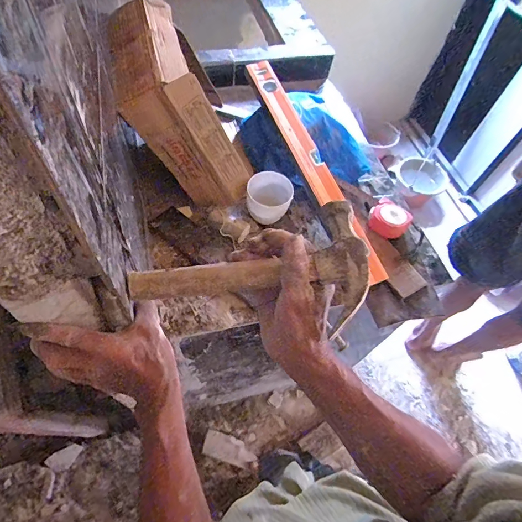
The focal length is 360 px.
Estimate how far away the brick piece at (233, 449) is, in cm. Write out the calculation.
Edges: (203, 441), (257, 459)
Actual span parallel to the image plane ≈ 18.4 cm
Apparent span = sqrt((257 - 203)^2 + (459 - 441)^2) = 57 px
Distance = focal length * actual span / apparent span = 360 * 18.4 / 57 = 116.2 cm
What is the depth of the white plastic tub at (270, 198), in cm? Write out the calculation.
Edges: (270, 171), (270, 225)
Actual span parallel to the image plane ≈ 11.3 cm
Apparent span = 225 - 171 = 54 px
Distance = focal length * actual span / apparent span = 360 * 11.3 / 54 = 75.3 cm
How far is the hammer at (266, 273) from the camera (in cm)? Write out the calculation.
Edges: (129, 294), (354, 214)
Actual span parallel to the image plane ≈ 23.3 cm
Apparent span = sqrt((354 - 129)^2 + (294 - 214)^2) = 239 px
Distance = focal length * actual span / apparent span = 360 * 23.3 / 239 = 35.1 cm
